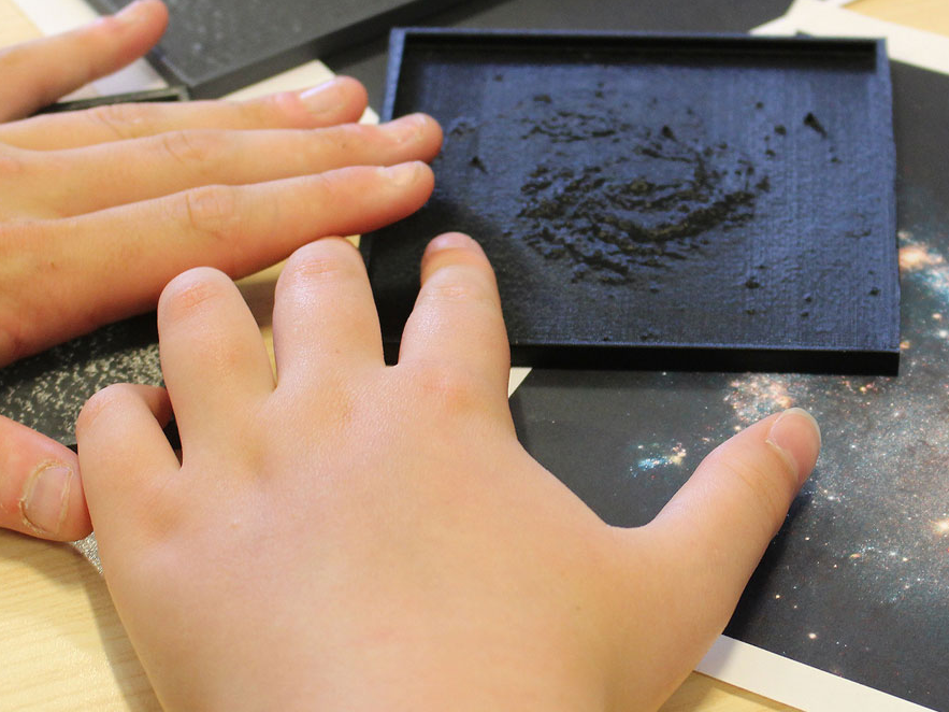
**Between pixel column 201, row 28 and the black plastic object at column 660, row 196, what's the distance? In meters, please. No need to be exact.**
Roughly 0.14m.

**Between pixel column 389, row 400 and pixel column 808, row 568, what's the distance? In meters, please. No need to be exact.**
Roughly 0.09m.

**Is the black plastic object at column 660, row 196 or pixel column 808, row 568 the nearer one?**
Pixel column 808, row 568.

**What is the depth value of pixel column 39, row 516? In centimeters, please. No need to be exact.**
Roughly 28cm.

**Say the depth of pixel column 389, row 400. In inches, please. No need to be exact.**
Roughly 11in.

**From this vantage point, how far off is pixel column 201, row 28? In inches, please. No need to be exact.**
Roughly 16in.

